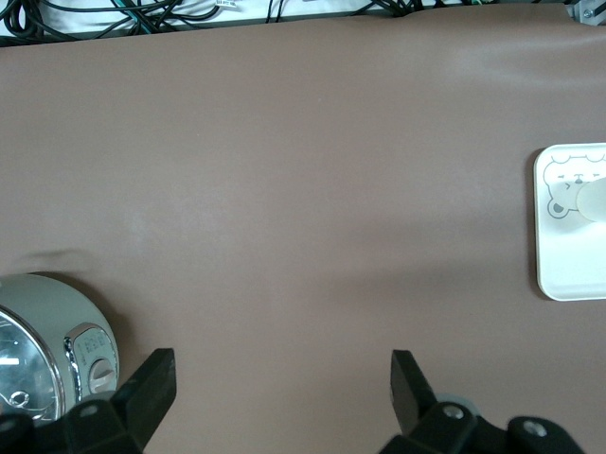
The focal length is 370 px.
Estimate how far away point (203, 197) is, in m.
0.51
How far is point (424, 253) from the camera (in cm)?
52.1
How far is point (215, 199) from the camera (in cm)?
51.5
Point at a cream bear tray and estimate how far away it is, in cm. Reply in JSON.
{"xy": [569, 170], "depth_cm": 52.0}
